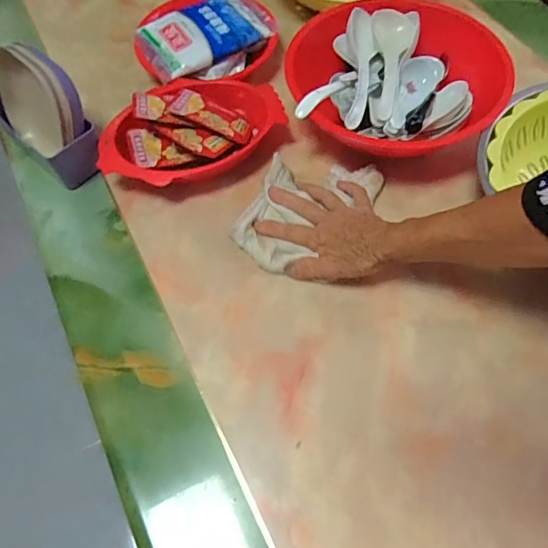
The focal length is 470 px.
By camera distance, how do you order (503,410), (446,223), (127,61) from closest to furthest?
(446,223) → (503,410) → (127,61)

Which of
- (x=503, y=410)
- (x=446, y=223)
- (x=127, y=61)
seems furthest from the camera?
(x=127, y=61)

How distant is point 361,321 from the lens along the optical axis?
47.5 cm

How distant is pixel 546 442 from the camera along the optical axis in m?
0.409

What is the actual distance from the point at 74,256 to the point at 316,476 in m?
0.337

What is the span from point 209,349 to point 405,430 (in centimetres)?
19.5

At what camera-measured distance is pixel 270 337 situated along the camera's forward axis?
0.471m

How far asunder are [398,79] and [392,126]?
89 mm

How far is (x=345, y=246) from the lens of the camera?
45.5cm

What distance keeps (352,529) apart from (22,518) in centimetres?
74.5

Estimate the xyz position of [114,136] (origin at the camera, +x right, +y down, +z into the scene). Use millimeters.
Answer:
(-177, -153, 518)

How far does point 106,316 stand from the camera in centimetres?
47.7

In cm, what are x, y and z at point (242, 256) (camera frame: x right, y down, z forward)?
(-3.4, -1.9, 50.8)

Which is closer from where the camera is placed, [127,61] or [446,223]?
[446,223]

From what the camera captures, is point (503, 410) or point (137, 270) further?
point (137, 270)

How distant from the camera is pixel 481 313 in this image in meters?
0.472

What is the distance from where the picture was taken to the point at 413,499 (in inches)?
15.44

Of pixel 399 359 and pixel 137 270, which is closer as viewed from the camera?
pixel 399 359

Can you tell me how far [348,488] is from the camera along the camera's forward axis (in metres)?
0.400

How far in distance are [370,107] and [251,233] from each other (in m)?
0.188

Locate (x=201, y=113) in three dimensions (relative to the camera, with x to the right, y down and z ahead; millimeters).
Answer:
(-83, -183, 533)

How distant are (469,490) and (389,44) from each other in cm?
49.3

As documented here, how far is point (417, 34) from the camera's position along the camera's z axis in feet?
1.884
